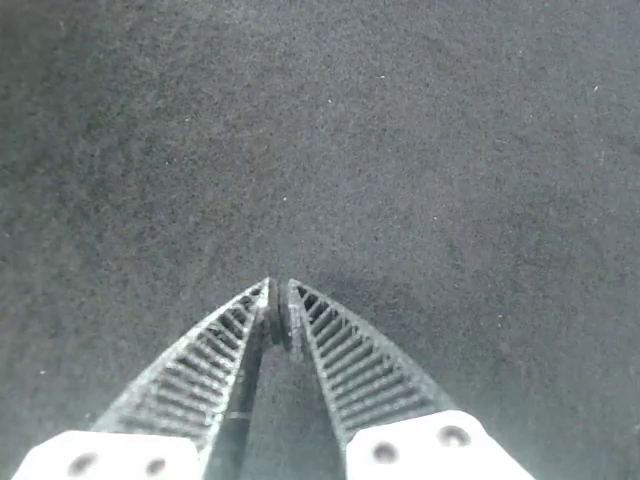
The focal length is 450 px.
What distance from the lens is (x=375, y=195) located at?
0.546ft

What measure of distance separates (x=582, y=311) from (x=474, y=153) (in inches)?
2.84

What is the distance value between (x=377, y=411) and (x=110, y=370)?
93mm

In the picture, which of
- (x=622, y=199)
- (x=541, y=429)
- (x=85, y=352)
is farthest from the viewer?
(x=622, y=199)

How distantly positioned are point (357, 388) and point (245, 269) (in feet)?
0.236

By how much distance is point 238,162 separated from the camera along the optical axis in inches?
6.27

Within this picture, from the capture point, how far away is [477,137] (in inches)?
7.02

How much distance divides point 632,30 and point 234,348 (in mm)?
223

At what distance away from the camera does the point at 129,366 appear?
0.141m

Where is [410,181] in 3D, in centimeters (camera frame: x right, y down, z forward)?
(3.6, -1.9, 17.0)

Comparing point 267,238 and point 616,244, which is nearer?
point 267,238

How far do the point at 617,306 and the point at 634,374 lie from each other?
26 mm

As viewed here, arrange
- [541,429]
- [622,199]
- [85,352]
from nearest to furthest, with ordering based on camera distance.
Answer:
[85,352], [541,429], [622,199]

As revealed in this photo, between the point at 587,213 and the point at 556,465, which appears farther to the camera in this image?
the point at 587,213

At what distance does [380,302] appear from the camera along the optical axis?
0.522 ft

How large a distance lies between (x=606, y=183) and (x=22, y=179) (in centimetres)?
21.5

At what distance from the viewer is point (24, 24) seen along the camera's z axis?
0.154 m

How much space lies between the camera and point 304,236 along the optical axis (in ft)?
0.521

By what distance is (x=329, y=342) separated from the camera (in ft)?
0.340

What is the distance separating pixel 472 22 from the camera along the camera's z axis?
7.40 inches

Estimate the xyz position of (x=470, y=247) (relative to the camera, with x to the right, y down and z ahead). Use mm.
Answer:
(58, 5, 169)

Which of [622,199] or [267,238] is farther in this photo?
[622,199]

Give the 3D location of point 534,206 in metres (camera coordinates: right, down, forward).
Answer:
(0.086, -0.010, 0.177)
